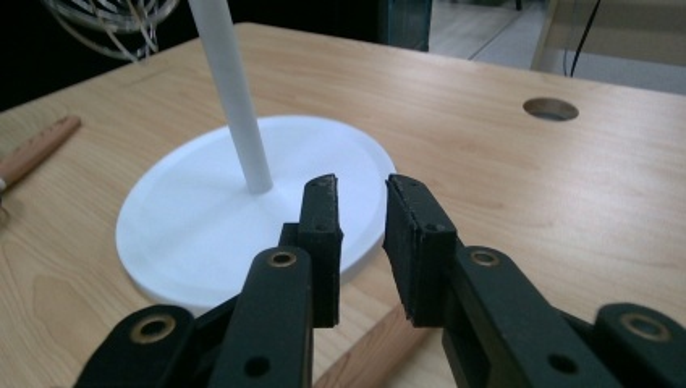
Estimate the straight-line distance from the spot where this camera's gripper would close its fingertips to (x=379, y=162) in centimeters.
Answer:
17.3

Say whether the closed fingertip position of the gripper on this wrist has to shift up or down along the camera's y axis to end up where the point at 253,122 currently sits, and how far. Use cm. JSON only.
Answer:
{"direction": "up", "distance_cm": 5.3}

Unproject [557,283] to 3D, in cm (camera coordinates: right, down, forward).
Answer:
(12.4, 5.2, 20.1)

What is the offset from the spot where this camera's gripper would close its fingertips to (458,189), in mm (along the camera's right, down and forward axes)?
(80, -9, 155)

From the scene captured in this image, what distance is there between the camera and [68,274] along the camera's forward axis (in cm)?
23.2

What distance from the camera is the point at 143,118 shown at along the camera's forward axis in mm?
391

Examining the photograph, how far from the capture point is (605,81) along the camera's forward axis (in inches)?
67.20

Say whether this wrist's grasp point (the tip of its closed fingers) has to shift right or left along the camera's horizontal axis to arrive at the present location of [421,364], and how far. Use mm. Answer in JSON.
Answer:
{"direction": "right", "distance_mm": 31}

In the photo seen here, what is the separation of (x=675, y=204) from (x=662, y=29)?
4.098 ft

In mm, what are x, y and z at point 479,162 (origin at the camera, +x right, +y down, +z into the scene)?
(114, -26, 290)

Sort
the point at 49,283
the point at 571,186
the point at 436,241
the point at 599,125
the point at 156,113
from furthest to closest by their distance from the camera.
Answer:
1. the point at 156,113
2. the point at 599,125
3. the point at 571,186
4. the point at 49,283
5. the point at 436,241

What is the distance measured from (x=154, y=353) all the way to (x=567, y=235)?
0.247 metres

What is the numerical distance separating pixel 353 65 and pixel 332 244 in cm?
42.3

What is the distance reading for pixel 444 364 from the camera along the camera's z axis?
0.172m

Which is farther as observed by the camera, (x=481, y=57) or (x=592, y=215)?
(x=481, y=57)

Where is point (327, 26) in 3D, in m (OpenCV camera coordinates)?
(-0.059, -0.685, 1.436)

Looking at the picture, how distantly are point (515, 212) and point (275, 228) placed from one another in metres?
0.166

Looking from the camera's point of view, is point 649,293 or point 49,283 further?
point 49,283

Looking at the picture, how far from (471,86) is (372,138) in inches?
5.90

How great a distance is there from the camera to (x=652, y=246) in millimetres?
215

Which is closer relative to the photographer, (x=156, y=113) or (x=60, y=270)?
(x=60, y=270)

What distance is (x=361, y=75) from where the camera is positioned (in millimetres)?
436

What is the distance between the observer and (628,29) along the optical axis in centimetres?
112.8

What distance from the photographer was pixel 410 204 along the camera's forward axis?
87mm

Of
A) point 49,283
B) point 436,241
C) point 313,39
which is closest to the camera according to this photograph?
point 436,241

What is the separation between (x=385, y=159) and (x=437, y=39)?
2.331 m

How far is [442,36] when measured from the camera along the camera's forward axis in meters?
2.352
